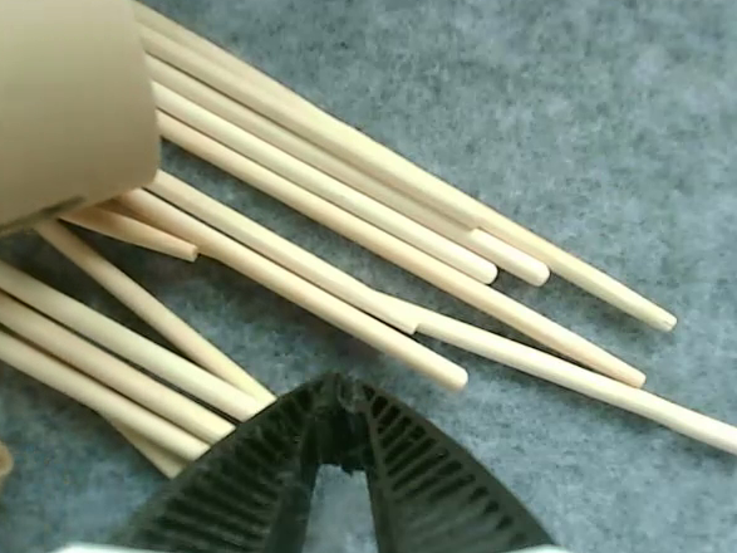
Let me check the distance from the chopsticks at pixel x=349, y=223 to the surface at x=502, y=396. Answer in a sentence.
Answer:
In the real scene, the chopsticks at pixel x=349, y=223 and the surface at x=502, y=396 are separated by 5.6cm, point to point.
Please compute the straight-line distance between the surface at x=284, y=406 and the surface at x=679, y=96. Tell me briefly.
Answer:
The surface at x=284, y=406 and the surface at x=679, y=96 are 12.7cm apart.
Camera distance of the surface at x=502, y=396? Answer in a sentence.
Answer:
From the viewpoint of this photo, the surface at x=502, y=396 is 13.6cm away.
Compute the norm of the vector from the surface at x=119, y=468 to the surface at x=89, y=461. Answer in a sentence.
Answer:
Between the surface at x=119, y=468 and the surface at x=89, y=461, the distance is 0.7cm.
Estimate the real-world distance between the surface at x=546, y=339 and the surface at x=219, y=109. Answer in a sentence.
Answer:
The distance of the surface at x=546, y=339 from the surface at x=219, y=109 is about 9.8cm.
